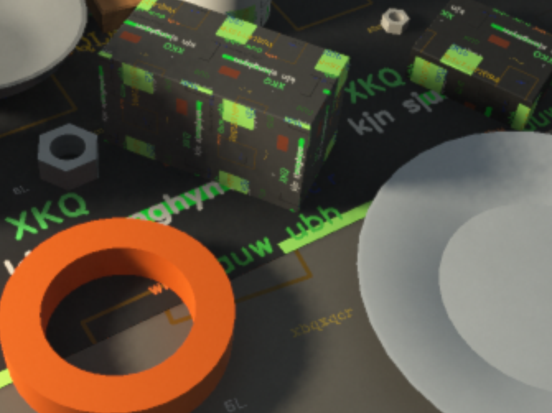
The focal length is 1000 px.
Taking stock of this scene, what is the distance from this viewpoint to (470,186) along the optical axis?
1.928 ft

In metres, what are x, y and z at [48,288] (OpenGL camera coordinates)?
(-0.114, -0.041, -0.505)

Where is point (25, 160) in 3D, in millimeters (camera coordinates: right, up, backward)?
(-146, 27, -586)

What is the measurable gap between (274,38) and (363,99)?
0.099 m

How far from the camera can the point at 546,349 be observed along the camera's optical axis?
52.6 cm

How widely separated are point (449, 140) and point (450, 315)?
0.442 ft

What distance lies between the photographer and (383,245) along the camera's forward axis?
549 mm

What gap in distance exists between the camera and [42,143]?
57.2 cm

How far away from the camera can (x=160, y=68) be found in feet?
1.777

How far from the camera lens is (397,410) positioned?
0.502m

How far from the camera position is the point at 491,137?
0.606m

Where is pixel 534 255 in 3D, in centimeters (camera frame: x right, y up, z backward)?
(14.8, -2.8, -56.6)

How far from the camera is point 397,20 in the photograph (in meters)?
0.692

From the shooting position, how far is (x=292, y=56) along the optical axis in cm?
55.6
